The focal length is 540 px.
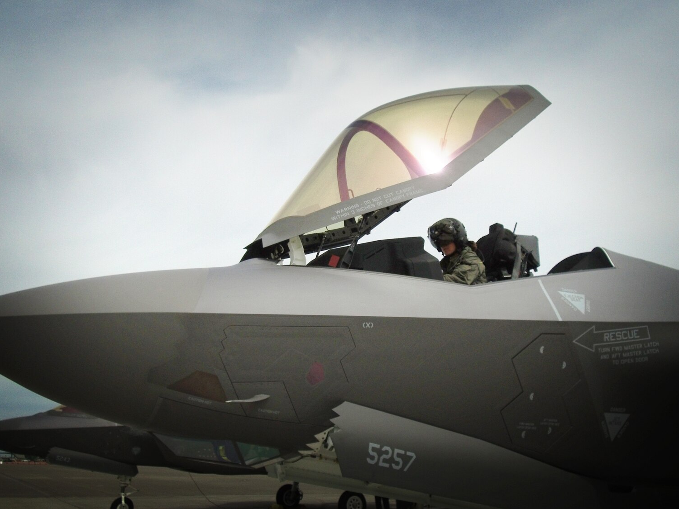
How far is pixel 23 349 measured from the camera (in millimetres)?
2716

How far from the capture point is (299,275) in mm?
3107

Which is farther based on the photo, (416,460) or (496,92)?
(496,92)

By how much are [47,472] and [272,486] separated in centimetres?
1047

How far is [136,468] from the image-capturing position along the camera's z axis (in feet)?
29.7

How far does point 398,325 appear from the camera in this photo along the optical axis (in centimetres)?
291

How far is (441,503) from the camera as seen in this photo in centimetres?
316

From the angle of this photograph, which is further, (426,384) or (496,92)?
(496,92)

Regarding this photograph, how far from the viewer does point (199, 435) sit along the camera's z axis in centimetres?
303

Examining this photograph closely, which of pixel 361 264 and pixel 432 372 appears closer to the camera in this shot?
pixel 432 372

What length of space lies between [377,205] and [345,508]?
6.96 meters

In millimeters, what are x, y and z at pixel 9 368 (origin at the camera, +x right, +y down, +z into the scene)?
(-1689, 584, 2791)

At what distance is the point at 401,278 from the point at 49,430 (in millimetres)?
8955

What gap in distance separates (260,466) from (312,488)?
1517cm

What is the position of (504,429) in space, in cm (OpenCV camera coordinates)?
(92, 97, 301)

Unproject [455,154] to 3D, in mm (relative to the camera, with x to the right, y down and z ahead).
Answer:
(730, -634, 3417)

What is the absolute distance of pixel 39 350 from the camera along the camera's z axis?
272cm

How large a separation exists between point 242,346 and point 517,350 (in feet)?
4.92

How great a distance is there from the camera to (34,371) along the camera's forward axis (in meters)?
2.77

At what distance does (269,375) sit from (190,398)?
1.40 ft

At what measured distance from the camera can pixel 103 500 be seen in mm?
10649
